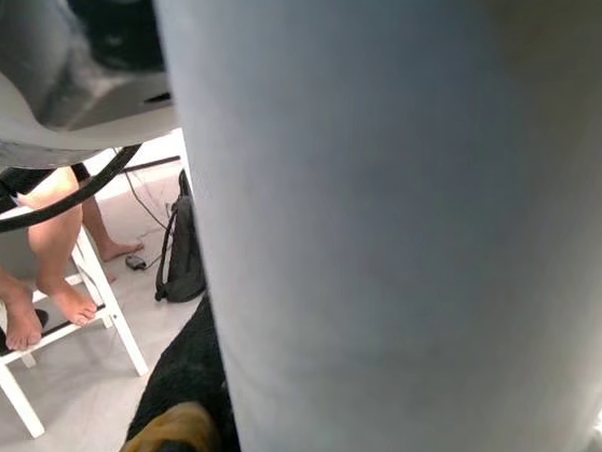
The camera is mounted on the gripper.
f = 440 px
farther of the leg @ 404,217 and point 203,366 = point 203,366
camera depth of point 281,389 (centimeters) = 6.4
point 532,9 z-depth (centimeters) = 4.3
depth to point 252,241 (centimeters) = 5.8
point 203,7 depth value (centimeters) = 5.2
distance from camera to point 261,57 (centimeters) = 5.1
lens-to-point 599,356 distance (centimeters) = 6.2
